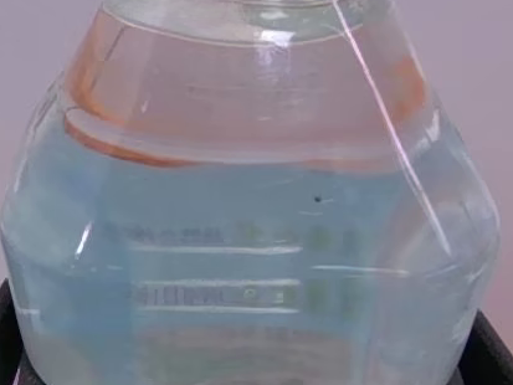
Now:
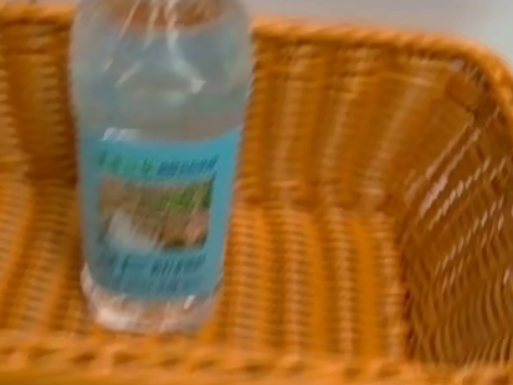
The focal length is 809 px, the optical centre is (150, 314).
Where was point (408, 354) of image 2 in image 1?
out of view
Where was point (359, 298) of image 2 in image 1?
out of view
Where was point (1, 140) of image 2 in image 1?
out of view
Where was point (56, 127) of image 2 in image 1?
out of view
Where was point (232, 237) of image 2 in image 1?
out of view
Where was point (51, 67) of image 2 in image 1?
out of view
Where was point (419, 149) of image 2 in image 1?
out of view
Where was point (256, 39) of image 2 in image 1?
out of view
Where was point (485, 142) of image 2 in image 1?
out of view
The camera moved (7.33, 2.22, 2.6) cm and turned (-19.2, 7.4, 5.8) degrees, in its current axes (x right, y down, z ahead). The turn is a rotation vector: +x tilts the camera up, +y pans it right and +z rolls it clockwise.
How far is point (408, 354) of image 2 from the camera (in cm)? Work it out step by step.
In image 1: out of view, so can't triangulate
Depth by eye ≈ 35.0 cm
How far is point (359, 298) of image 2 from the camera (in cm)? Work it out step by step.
In image 1: out of view, so can't triangulate
Depth by eye ≈ 37.0 cm
